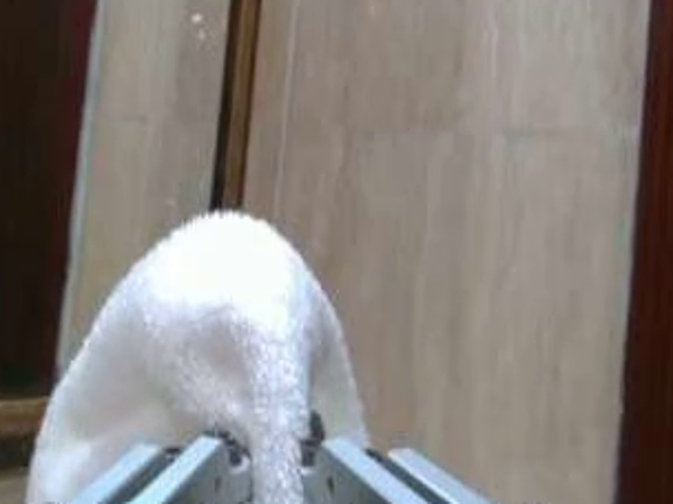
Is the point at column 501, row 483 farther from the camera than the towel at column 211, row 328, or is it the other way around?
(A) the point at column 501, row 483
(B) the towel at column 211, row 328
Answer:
(A)
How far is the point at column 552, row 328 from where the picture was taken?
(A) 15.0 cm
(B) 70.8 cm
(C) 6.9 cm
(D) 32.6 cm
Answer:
(B)
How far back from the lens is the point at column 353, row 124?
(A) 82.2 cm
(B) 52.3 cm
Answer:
(A)
